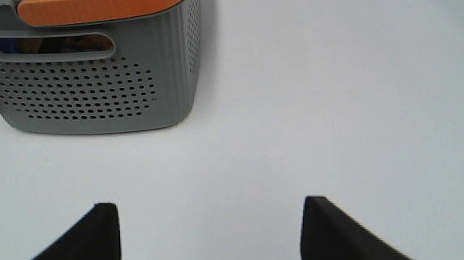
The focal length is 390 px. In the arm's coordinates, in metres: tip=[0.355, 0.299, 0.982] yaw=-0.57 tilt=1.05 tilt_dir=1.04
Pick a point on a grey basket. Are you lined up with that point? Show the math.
Grey basket: at (95, 86)
Where the gripper would land if lowered vertically: below the picture
Gap right in the picture ≈ -0.122 m
Gap up in the picture ≈ 0.238 m
Picture right, in the arm's axes = (cos(yaw), sin(yaw)) = (cos(-0.57), sin(-0.57)) = (0.842, -0.540)
Picture up, in the arm's axes = (-sin(yaw), cos(yaw)) = (0.540, 0.842)
Move = gap right · picture right + gap up · picture up = -0.122 · (0.842, -0.540) + 0.238 · (0.540, 0.842) = (0.026, 0.266) m
New position = tip + move = (0.355, 0.299) + (0.026, 0.266) = (0.381, 0.565) m
Length of the move = √(0.026² + 0.266²) = 0.267 m
Lined up (within 0.02 m)? 0.267 ≥ 0.02, so no
